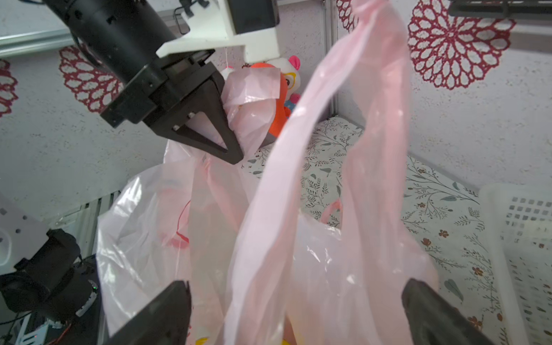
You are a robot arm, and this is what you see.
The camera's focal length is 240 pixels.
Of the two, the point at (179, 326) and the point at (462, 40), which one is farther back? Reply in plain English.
Comparing the point at (179, 326) with the point at (462, 40), the object at greater depth is the point at (462, 40).

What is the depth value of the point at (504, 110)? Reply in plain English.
The camera is separated from the point at (504, 110) by 40.7 centimeters.

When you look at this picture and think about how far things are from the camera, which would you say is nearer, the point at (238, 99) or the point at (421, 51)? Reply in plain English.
The point at (238, 99) and the point at (421, 51) differ in depth, and the closer of them is the point at (238, 99).

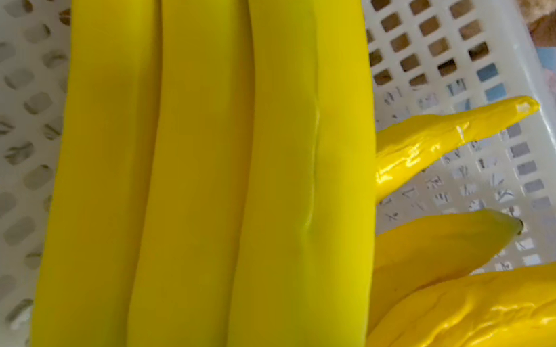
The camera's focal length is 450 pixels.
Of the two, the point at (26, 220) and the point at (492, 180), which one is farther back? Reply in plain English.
Comparing the point at (26, 220) with the point at (492, 180), the object at greater depth is the point at (492, 180).

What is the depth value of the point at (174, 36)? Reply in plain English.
The camera is separated from the point at (174, 36) by 11.3 centimeters.

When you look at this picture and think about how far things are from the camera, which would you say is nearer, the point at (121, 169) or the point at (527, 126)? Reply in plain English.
The point at (121, 169) and the point at (527, 126) differ in depth, and the closer of them is the point at (121, 169).

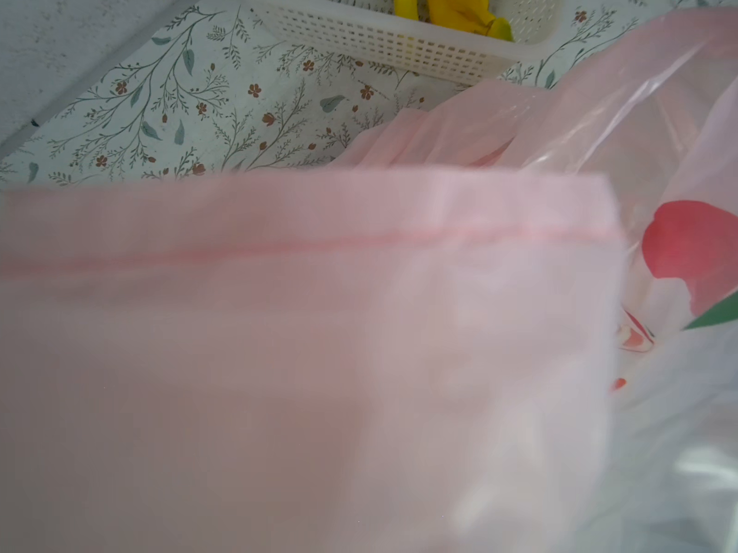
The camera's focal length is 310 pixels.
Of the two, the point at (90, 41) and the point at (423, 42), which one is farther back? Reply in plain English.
Comparing the point at (90, 41) with the point at (423, 42), the object at greater depth is the point at (90, 41).

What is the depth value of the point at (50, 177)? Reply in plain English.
The camera is separated from the point at (50, 177) by 38.4 centimeters.

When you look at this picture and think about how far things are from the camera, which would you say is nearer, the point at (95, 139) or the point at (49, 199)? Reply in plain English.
The point at (95, 139) and the point at (49, 199) differ in depth, and the closer of them is the point at (49, 199).

